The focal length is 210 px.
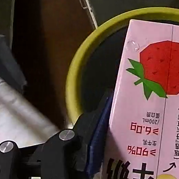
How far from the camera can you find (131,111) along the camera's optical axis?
9.7 cm

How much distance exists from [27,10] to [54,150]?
1.538 m

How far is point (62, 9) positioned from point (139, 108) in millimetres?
1378

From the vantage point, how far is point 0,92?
0.281 metres

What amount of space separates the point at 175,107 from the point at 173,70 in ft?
0.064

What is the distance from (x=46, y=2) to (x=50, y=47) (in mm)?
411

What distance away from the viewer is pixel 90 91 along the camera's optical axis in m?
0.275

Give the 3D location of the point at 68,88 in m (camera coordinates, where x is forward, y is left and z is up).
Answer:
(0.257, 0.026, 0.000)

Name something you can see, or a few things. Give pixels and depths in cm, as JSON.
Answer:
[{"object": "yellow-rimmed bin", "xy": [77, 71], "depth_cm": 26.7}]

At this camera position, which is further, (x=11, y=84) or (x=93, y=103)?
(x=11, y=84)

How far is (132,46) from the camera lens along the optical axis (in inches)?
4.34

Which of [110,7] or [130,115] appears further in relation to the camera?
[110,7]

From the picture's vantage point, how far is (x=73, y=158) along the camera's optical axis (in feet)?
0.253

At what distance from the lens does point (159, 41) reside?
0.107 meters

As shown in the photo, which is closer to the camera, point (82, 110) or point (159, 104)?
point (159, 104)

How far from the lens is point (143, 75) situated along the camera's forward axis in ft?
0.335

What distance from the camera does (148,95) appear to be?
3.86 inches

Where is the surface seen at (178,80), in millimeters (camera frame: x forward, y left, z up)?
(97, -44, 4)
